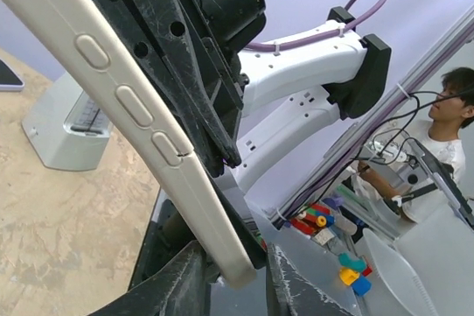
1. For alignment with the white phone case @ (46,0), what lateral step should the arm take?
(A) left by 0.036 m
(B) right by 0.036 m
(A) left by 0.036 m
